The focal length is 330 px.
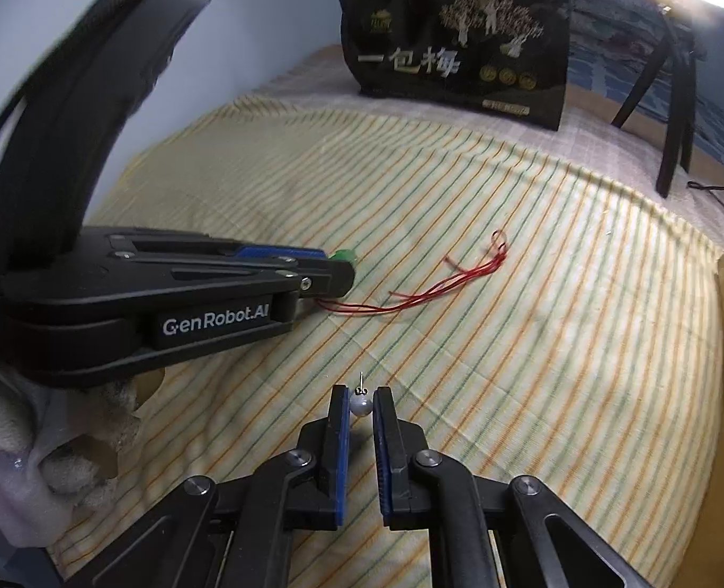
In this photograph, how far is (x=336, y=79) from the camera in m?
0.38

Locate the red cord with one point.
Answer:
[438, 285]

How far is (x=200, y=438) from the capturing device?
0.14 m

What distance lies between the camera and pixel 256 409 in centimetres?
14.8

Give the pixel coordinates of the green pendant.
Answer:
(343, 255)

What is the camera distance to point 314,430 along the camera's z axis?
93mm

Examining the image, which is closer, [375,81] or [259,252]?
[259,252]

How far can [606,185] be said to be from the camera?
0.19 m

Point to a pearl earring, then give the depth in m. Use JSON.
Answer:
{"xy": [359, 406], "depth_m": 0.120}

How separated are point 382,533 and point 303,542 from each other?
0.04 metres

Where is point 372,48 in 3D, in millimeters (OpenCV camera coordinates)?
(13, -265, 278)

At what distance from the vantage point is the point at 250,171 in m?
0.26

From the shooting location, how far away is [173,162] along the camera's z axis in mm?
309

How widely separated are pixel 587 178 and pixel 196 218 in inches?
12.34

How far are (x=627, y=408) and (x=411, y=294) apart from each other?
131 millimetres

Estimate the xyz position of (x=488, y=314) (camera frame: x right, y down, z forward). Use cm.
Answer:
(6.3, 1.0, 15.5)

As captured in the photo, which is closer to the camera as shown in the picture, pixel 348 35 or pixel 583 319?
pixel 583 319

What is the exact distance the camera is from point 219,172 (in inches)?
10.70

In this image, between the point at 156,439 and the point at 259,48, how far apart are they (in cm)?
53.6

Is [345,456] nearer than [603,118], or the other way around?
[345,456]
